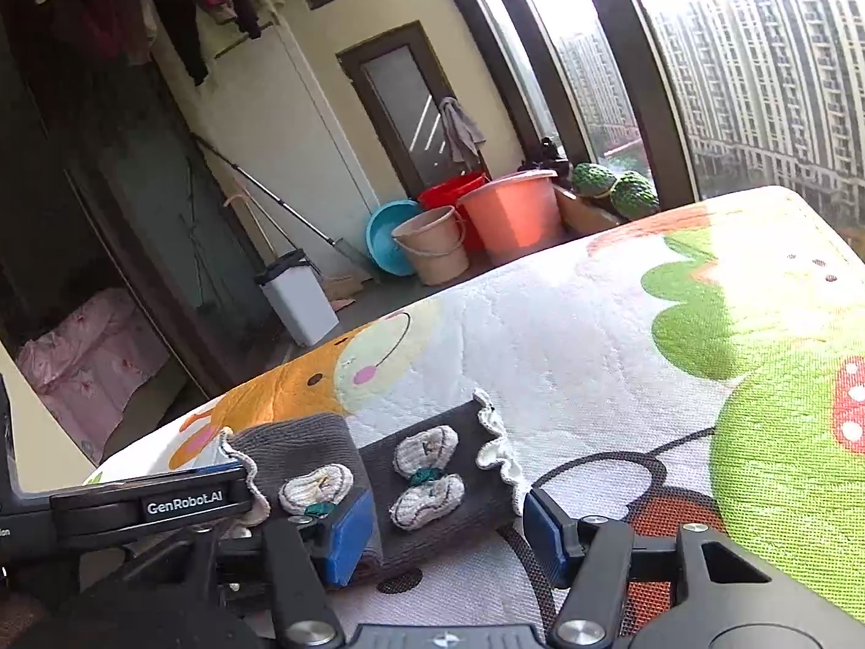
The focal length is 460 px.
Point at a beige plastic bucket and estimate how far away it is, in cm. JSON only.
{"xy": [433, 237], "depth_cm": 172.5}
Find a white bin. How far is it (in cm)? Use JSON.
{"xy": [289, 284], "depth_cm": 176.9}
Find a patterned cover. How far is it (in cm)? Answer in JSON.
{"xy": [725, 370], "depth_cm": 18.2}
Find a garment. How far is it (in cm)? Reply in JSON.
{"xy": [463, 135], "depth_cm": 190.5}
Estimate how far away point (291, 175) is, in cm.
194.0
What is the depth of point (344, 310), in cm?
204.7
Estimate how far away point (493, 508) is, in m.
0.18
